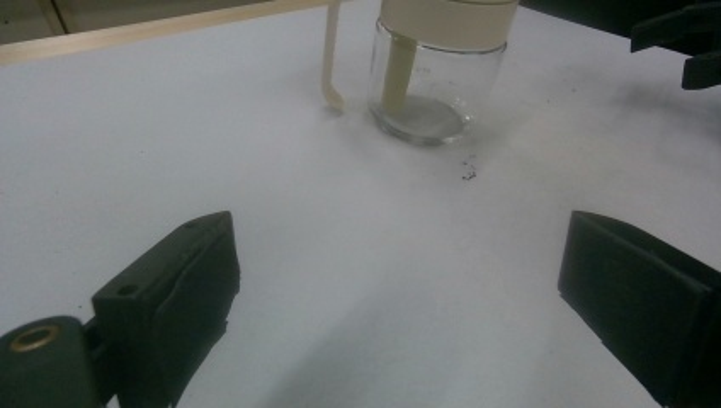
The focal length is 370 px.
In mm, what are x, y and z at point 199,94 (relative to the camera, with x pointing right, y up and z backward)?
(-119, 81, -273)

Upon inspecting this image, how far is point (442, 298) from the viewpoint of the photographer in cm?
16.8

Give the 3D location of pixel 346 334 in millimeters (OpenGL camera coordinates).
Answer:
(-5, -54, -151)

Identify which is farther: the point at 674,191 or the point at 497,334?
the point at 674,191

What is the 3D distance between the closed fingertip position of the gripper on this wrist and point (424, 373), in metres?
0.068

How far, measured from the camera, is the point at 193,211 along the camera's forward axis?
190 millimetres

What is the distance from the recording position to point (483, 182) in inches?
9.18

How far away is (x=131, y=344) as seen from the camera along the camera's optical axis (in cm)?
5.6

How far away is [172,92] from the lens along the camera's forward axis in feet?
0.887

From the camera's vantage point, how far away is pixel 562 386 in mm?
145

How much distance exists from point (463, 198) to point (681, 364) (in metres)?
0.161

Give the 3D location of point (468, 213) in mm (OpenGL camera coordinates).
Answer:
(63, -6, -212)

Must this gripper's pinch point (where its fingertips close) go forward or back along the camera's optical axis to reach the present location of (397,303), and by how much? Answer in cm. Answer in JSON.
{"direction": "forward", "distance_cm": 5.1}

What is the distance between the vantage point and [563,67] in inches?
15.36

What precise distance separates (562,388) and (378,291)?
0.082 metres

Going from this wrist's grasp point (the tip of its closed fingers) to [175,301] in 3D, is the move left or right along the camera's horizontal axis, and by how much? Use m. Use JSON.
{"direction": "left", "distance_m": 0.042}

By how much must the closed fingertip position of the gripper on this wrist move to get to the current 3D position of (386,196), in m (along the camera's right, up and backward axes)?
(0.006, 0.011, -0.102)

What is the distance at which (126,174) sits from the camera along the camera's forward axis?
8.04 inches

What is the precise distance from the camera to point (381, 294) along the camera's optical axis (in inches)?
6.55

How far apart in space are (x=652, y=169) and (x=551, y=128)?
74 mm

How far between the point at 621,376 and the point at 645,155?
0.201m

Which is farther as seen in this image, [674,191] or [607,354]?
[674,191]

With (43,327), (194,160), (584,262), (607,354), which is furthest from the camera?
(194,160)

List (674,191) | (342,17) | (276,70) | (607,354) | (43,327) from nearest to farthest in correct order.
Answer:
(43,327) → (607,354) → (674,191) → (276,70) → (342,17)

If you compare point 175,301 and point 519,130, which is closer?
point 175,301

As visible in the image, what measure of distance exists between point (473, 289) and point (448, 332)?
28 mm

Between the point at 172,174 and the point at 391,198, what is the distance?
126 mm
